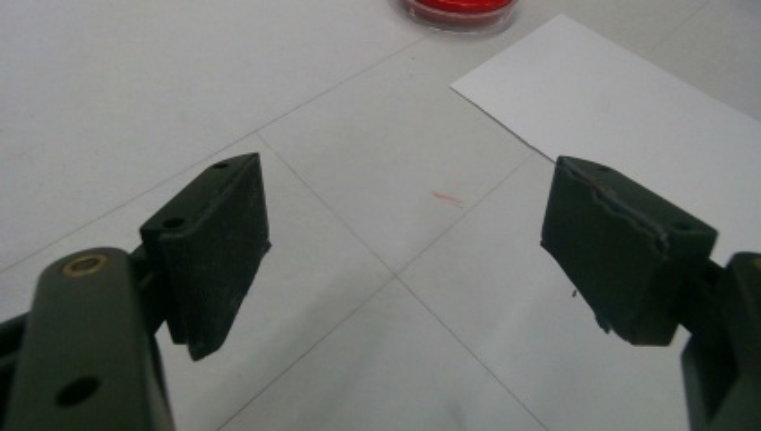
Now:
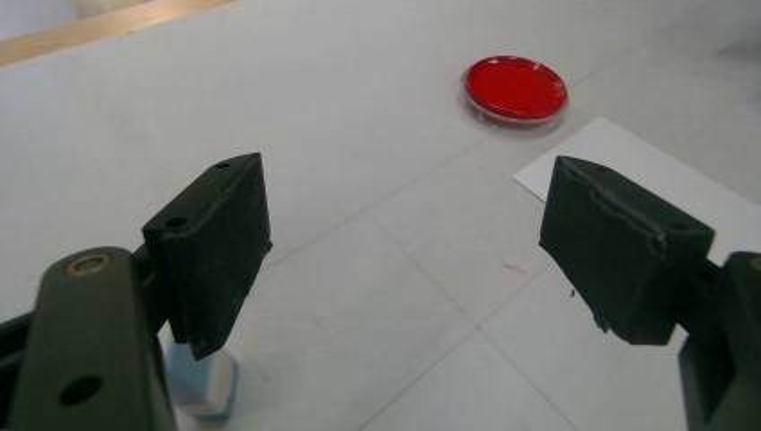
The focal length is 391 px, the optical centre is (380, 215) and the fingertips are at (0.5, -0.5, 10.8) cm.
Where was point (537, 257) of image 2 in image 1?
[479, 183]
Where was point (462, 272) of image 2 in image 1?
[379, 205]
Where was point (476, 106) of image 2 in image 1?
[408, 1]
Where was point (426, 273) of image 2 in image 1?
[330, 209]
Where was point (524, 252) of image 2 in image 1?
[463, 177]
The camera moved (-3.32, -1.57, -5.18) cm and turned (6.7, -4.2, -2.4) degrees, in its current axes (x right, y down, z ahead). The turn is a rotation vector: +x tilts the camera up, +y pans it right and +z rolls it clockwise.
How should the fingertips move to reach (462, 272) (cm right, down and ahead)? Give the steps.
In image 1: (379, 205)
Lens distortion: small
With the camera's turn undone = (379, 205) rotated by (-6.7, 4.2, 2.4) degrees = (407, 251)
Shift in x = 407 - 462 = -55 px
Pixels from centre = 407 - 380 = 27 px
Depth = (focal length * move right - pixels from centre * move ahead) / shift = (391 * (-3.32) - 27 * (-5.18)) / (-55) = (-1298.12 - (-139.86)) / (-55) = -1158.26 / (-55) = 21.1 cm
Right of the camera = (x - centre x) * depth / focal length = (462 - 380) * 21.1 / 391 = 4.4 cm
Down from the camera = (y - centre y) * depth / focal length = (272 - 215) * 21.1 / 391 = 3.1 cm
From the fingertips = (right, down, depth) - fingertips = (4.4, 3.1, 21.1) - (0.5, -0.5, 10.8) = (3.9, 3.6, 10.3) cm
Would closing now pinch that exact spot? no
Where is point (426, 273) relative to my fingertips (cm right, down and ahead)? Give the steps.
In image 1: (330, 209)
Lens distortion: small
With the camera's turn undone = (330, 209) rotated by (-6.7, 4.2, 2.4) degrees = (358, 253)
Shift in x = 358 - 426 = -68 px
Pixels from centre = 358 - 380 = -22 px
Depth = (focal length * move right - pixels from centre * move ahead) / shift = (391 * (-3.32) - (-22) * (-5.18)) / (-68) = (-1298.12 - 113.96) / (-68) = -1412.08 / (-68) = 20.8 cm
Right of the camera = (x - centre x) * depth / focal length = (426 - 380) * 20.8 / 391 = 2.4 cm
Down from the camera = (y - centre y) * depth / focal length = (273 - 215) * 20.8 / 391 = 3.1 cm
From the fingertips = (right, down, depth) - fingertips = (2.4, 3.1, 20.8) - (0.5, -0.5, 10.8) = (1.9, 3.6, 10.0) cm
Would closing now pinch that exact spot? no
